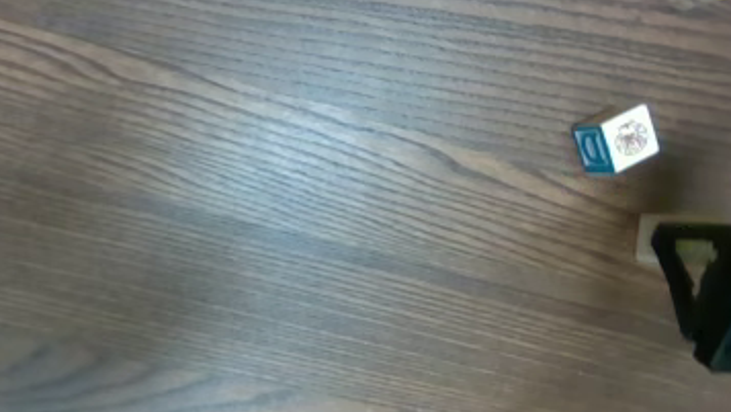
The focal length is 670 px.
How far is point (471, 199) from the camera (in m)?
0.398
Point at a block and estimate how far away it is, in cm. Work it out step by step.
Location: (615, 138)
Edge pixels: (606, 111), (625, 168)
Apparent span = √((625 − 606)² + (168 − 111)²) = 60 px
Actual span ≈ 3.4 cm
Depth = focal length × actual span ÷ apparent span = 670 × 3.4 ÷ 60 = 38.0 cm
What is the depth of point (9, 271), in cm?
35.6
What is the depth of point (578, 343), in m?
0.430
